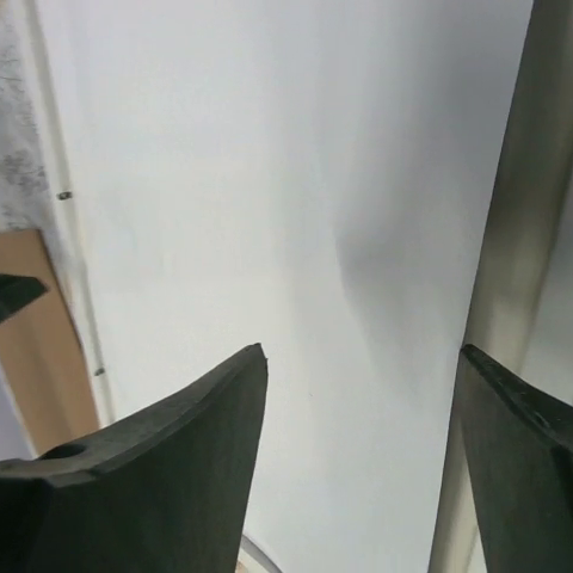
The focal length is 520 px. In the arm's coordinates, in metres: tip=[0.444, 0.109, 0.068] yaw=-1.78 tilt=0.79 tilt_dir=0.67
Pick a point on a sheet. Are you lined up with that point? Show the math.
Sheet: pixel (294, 179)
Where the gripper would land if lowered straight down: (463, 288)
Gap right in the image ≈ -0.086 m
Gap up in the image ≈ 0.032 m
Image right, in the arm's axes = (cos(yaw), sin(yaw)) = (cos(-1.78), sin(-1.78)) = (-0.208, -0.978)
Image up, in the arm's axes = (-sin(yaw), cos(yaw)) = (0.978, -0.208)
Move = gap right × image right + gap up × image up = -0.086 × (-0.208, -0.978) + 0.032 × (0.978, -0.208) = (0.049, 0.077) m
New position = tip + move = (0.444, 0.109) + (0.049, 0.077) = (0.493, 0.186) m
Length of the move = √(0.049² + 0.077²) = 0.091 m
Lined up (within 0.02 m)? 0.091 ≥ 0.02, so no
